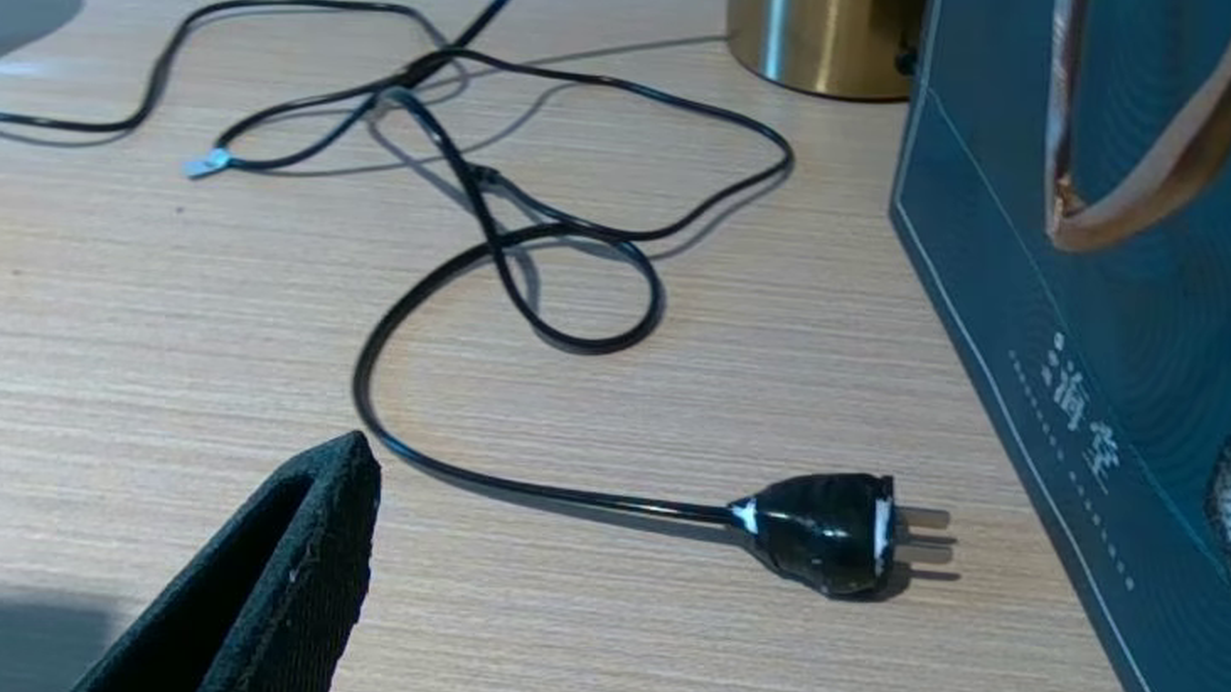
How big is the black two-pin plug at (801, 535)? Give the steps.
Actual span ≈ 4.1 cm
Edges: (745, 535), (898, 535)
Span in pixels = 898 - 745 = 153 px
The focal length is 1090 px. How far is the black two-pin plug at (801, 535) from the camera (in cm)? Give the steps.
Distance from the camera = focal length × actual span / span in pixels = 1090 × 4.1 / 153 = 29.2 cm
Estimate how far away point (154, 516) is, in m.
0.31
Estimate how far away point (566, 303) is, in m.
0.39
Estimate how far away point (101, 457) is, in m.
0.32
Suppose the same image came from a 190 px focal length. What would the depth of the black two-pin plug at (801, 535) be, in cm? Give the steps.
Distance from the camera = focal length × actual span / span in pixels = 190 × 4.1 / 153 = 5.1 cm
